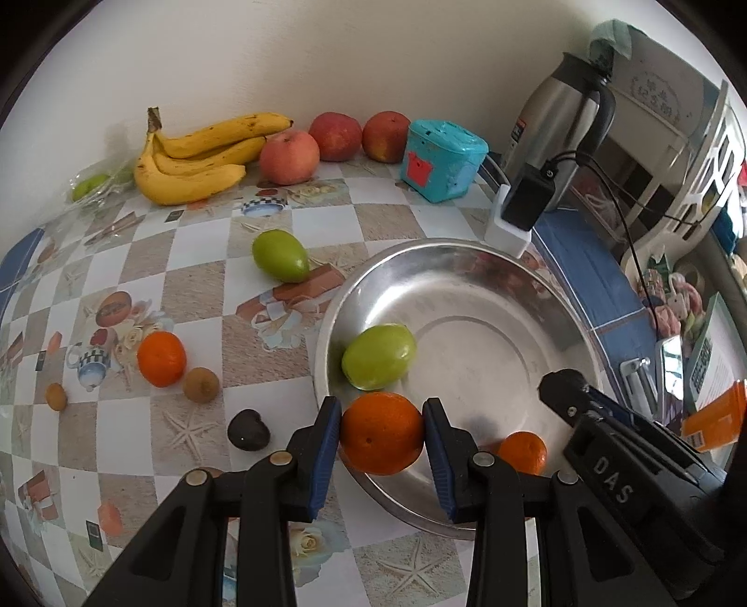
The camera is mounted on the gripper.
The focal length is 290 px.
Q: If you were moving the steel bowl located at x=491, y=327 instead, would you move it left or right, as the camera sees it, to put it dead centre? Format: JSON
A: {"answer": "left"}
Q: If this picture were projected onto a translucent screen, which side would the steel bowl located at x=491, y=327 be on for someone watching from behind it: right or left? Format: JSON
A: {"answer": "left"}
